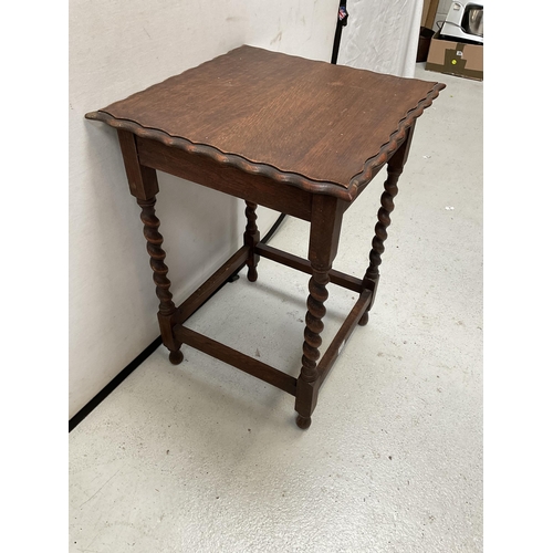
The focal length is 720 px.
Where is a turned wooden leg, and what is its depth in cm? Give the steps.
Location: (315, 300)
Edges: (302, 428), (329, 198)
Span in pixels = √((329 − 302)² + (428 − 198)²) = 232 px
Physical span ≈ 55.1 cm
Distance from the camera = focal length × physical span / span in pixels = 720 × 55.1 / 232 = 171.0 cm
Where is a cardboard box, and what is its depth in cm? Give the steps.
Location: (456, 58)
Edges: (428, 51), (482, 65)
Span in pixels = √((482 − 428)² + (65 − 51)²) = 56 px
Physical span ≈ 36.3 cm
Distance from the camera = focal length × physical span / span in pixels = 720 × 36.3 / 56 = 466.7 cm
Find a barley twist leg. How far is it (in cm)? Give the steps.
Location: (159, 277)
Edges: (146, 199), (175, 363)
Span in pixels = √((175 − 146)² + (363 − 199)²) = 167 px
Physical span ≈ 45.9 cm
Distance from the camera = focal length × physical span / span in pixels = 720 × 45.9 / 167 = 197.9 cm
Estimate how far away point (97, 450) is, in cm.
199.6
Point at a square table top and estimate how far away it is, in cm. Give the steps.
Location: (279, 115)
Edges: (86, 115), (411, 122)
Span in pixels = √((411 − 86)² + (122 − 115)²) = 325 px
Physical span ≈ 78.2 cm
Distance from the camera = focal length × physical span / span in pixels = 720 × 78.2 / 325 = 173.2 cm
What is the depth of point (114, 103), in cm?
173.6
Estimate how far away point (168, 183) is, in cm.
206.4
